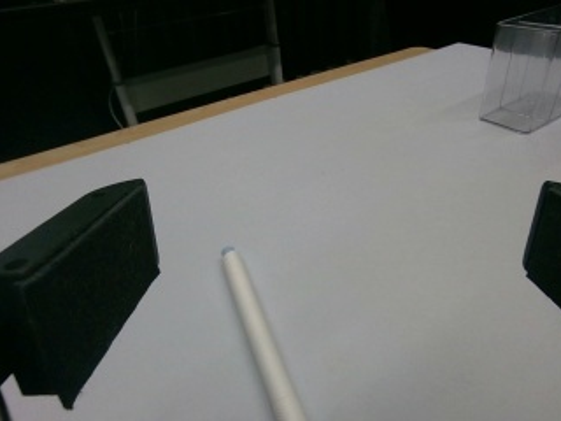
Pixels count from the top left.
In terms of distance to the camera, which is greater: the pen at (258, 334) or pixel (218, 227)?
pixel (218, 227)
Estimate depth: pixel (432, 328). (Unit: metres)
0.210
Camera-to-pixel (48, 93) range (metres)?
1.828
